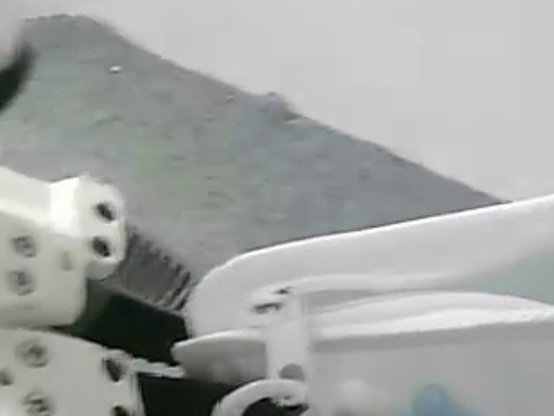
Query: From this vantage point, how far off is the surface at (280, 18)?
Result: approximately 60.6 cm
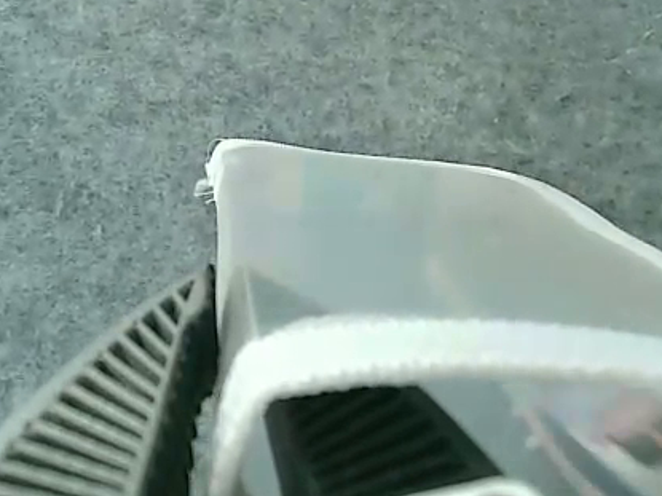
Query: From this vantage point, how far off is the surface at (404, 13)?
Result: approximately 31.0 cm
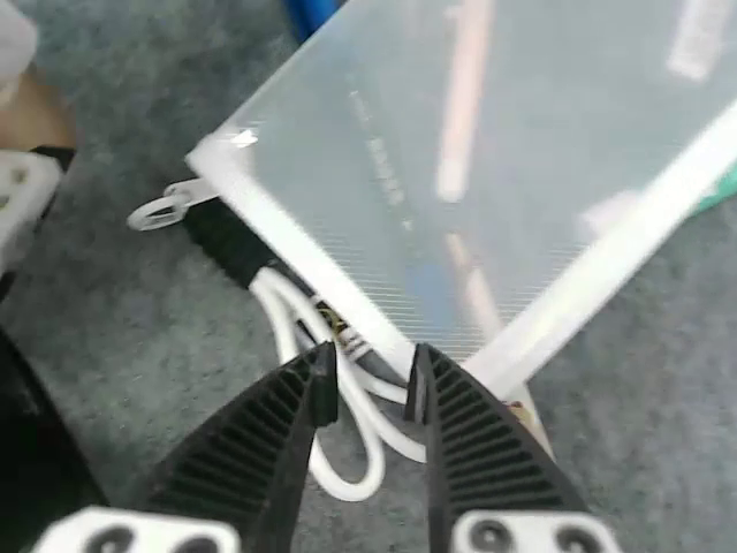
Query: From this vantage point, how far off is the surface at (394, 264)?
Result: approximately 19.8 cm
